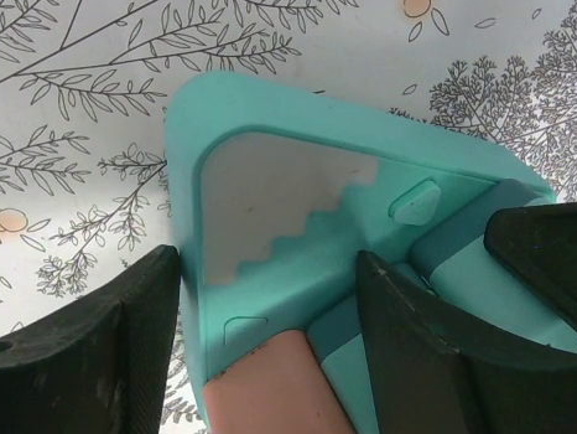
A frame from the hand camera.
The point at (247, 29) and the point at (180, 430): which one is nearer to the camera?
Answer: point at (247, 29)
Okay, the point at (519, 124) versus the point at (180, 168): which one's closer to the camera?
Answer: point at (180, 168)
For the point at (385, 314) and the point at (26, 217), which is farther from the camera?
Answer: point at (26, 217)
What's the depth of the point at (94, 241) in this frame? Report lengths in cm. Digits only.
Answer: 16.8
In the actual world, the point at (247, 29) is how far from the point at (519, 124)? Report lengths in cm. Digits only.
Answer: 11.4
